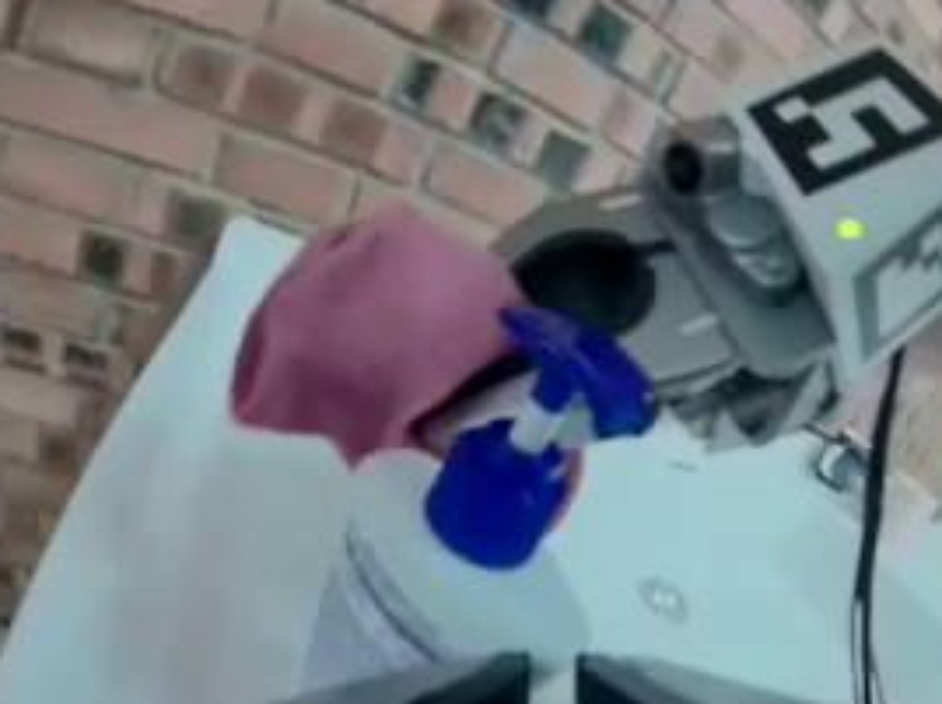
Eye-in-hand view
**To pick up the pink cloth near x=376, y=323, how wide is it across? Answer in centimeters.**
5.8 cm

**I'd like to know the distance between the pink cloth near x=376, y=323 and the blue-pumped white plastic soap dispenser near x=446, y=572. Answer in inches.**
2.7 in

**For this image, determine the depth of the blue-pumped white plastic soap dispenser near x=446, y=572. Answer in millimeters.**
121 mm

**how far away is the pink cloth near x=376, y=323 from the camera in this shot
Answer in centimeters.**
13.8 cm

